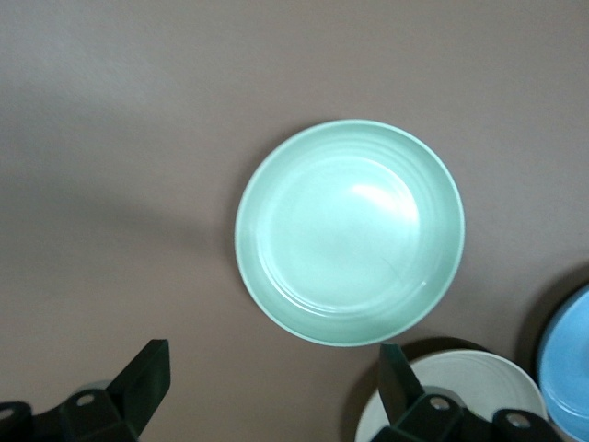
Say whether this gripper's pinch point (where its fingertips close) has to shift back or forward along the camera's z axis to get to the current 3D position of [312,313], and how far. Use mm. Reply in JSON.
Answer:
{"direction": "forward", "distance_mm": 166}

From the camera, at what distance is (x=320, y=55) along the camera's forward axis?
0.300 meters

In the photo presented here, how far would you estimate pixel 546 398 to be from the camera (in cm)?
36.1

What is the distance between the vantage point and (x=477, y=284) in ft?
1.156

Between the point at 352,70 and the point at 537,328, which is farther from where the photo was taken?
the point at 537,328

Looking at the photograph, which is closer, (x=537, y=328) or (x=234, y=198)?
(x=234, y=198)

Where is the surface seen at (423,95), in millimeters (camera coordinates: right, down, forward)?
(111, -114, 313)

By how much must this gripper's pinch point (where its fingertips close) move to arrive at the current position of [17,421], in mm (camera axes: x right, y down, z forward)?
(-65, -10, -69)

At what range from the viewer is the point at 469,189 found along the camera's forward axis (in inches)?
13.08

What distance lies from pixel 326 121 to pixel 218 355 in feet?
0.795

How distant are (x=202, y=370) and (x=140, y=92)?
0.853ft

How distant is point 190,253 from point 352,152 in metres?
0.169

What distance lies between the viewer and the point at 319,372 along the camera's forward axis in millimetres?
357

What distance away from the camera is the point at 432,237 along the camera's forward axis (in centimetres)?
32.8

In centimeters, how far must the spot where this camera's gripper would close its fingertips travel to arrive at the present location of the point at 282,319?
15.5

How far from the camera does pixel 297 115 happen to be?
308 millimetres

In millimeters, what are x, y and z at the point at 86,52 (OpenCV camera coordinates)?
(-170, -139, 285)

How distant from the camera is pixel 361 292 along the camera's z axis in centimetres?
33.6

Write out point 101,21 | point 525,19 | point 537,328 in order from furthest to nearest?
point 537,328 > point 525,19 > point 101,21

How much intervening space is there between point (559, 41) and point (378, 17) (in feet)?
0.537

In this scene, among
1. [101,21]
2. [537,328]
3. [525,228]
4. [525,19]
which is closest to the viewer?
[101,21]

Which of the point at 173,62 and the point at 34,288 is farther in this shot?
the point at 34,288

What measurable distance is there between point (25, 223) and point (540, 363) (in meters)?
0.494

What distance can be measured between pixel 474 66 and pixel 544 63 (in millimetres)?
65

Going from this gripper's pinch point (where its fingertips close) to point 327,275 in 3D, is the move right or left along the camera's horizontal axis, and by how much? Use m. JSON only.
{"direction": "right", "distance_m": 0.038}

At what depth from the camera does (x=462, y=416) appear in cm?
10.0

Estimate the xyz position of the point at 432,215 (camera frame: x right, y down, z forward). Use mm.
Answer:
(122, -8, 322)
